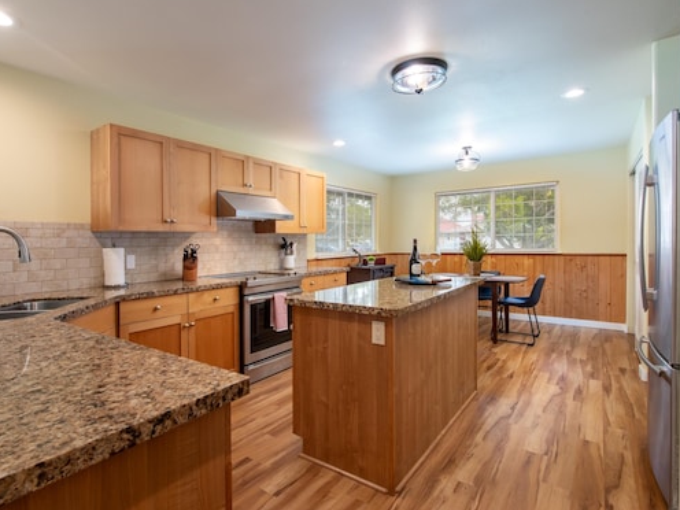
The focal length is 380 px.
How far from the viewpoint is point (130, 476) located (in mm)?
661

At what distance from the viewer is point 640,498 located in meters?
1.89

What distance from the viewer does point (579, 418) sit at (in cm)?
269

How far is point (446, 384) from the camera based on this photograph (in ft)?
8.25

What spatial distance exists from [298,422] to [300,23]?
2.27 metres

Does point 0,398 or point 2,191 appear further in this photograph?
point 2,191

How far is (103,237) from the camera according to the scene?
2.94 m

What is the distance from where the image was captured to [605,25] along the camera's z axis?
2200 mm

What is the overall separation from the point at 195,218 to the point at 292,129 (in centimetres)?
145

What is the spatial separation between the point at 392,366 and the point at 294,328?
2.14 ft

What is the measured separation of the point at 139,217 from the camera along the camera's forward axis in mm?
2859

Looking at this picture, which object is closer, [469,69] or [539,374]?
[469,69]

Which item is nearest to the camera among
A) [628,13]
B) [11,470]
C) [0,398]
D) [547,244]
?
[11,470]

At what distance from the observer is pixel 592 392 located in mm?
3120

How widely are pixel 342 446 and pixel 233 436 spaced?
0.78 m

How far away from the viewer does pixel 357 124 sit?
12.6 feet

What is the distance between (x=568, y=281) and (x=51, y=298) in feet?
19.6

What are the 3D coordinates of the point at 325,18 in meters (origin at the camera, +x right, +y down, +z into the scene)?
(-0.08, -1.27, 2.02)

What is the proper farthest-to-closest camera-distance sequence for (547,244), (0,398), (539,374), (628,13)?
(547,244), (539,374), (628,13), (0,398)

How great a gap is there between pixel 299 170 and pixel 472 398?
2.92 meters

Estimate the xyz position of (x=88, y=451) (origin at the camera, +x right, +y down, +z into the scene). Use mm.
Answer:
(-382, 298, 550)

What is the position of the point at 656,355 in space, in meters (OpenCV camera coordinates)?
(1.57, 0.50, 1.97)

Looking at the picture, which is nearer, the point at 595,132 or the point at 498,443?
the point at 498,443
